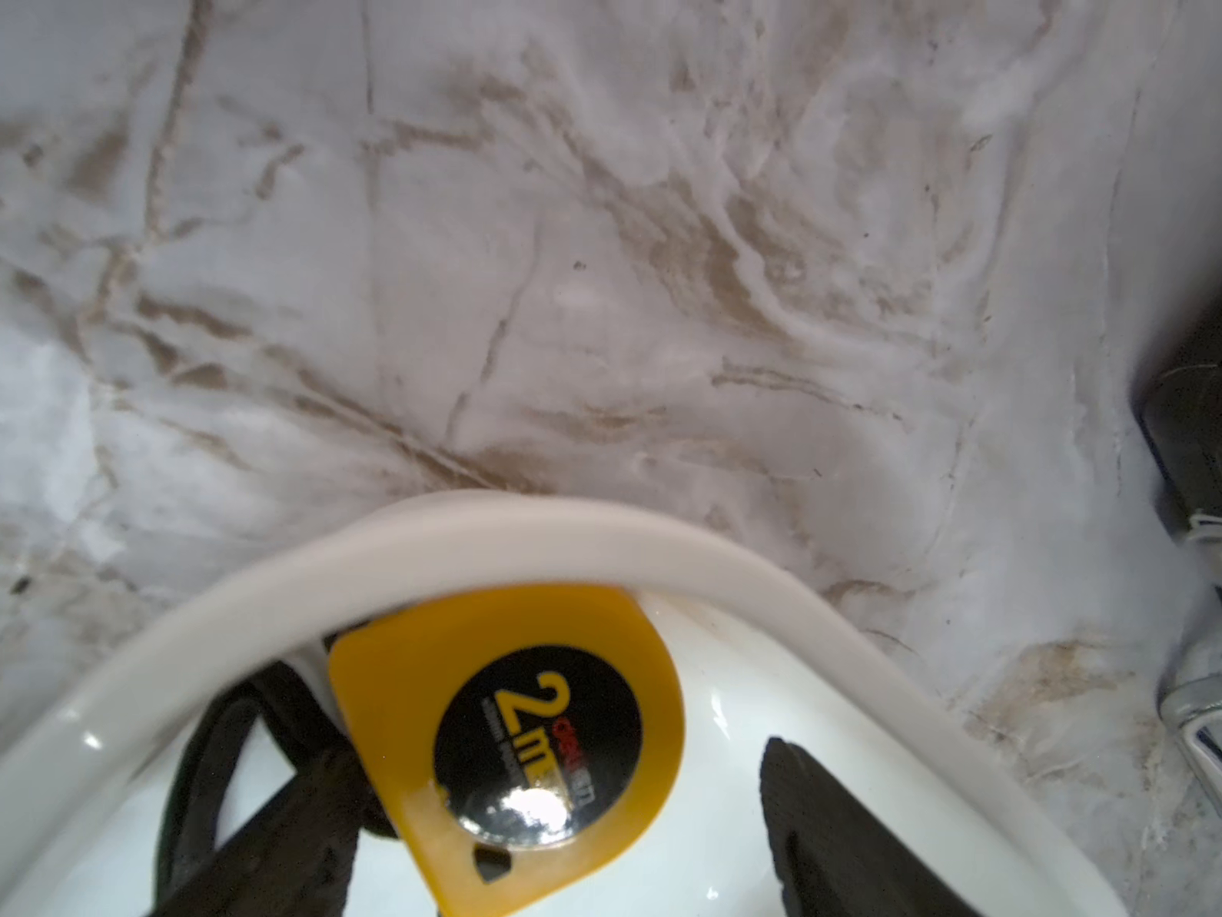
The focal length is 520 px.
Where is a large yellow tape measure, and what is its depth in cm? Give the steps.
Pixel: (511, 699)
Opposite edges: (380, 798), (668, 654)
Apparent size = sqrt((668 - 380)^2 + (798 - 654)^2) = 322 px
Real size ≈ 5.2 cm
Distance from the camera = focal length * real size / apparent size = 520 * 5.2 / 322 = 8.4 cm
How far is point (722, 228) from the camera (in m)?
0.108
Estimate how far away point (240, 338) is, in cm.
9.0
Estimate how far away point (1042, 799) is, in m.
0.171
